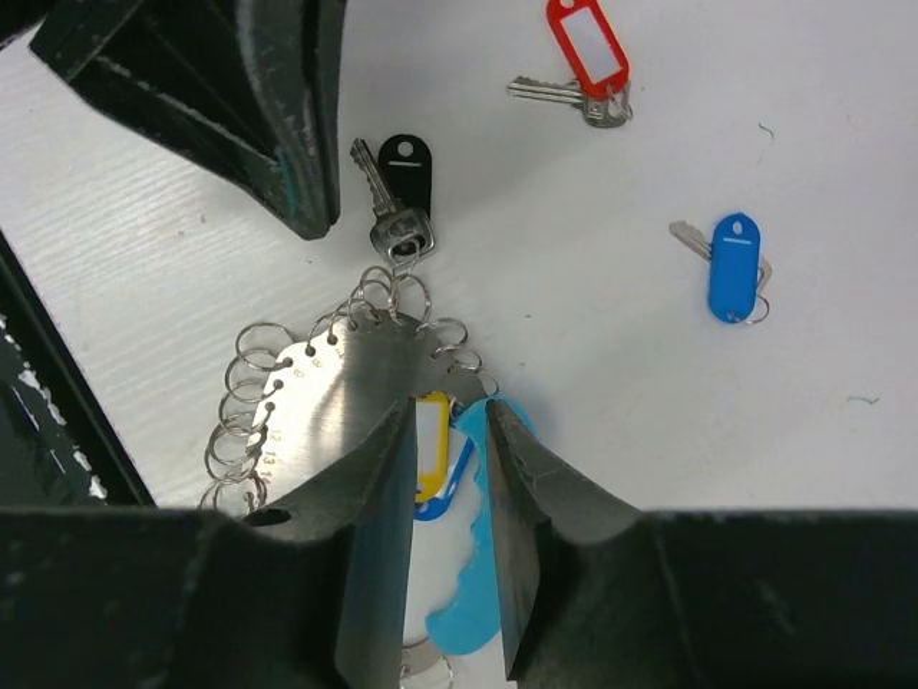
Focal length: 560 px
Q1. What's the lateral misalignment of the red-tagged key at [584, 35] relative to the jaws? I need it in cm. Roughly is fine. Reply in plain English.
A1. It comes to 5 centimeters to the right.

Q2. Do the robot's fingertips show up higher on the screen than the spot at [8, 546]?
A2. Yes.

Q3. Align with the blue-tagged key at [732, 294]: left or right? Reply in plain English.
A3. From what I can see, right.

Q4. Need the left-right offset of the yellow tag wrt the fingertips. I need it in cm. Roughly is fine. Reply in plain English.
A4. 1 centimeter to the left.

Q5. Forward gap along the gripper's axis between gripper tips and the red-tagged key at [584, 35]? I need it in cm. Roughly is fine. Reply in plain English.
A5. Roughly 16 centimeters.

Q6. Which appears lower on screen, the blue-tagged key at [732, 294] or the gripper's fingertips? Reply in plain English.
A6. In the image, the gripper's fingertips appear lower than the blue-tagged key at [732, 294].

